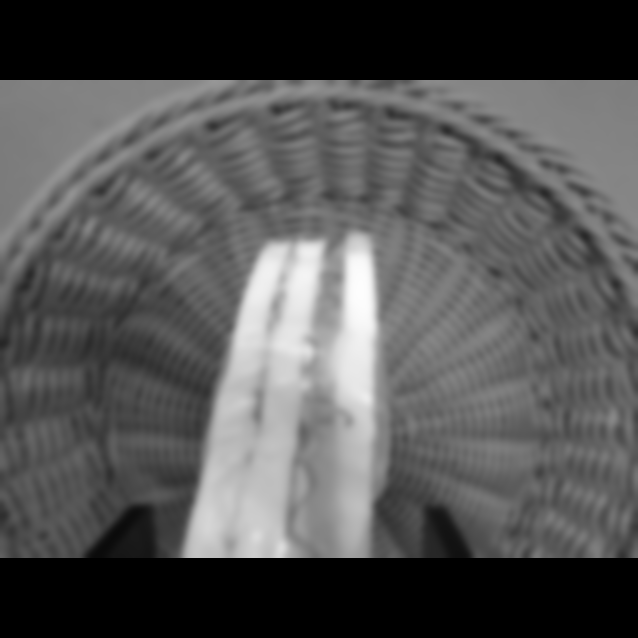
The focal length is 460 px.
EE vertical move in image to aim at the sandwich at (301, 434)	up
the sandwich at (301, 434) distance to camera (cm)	13
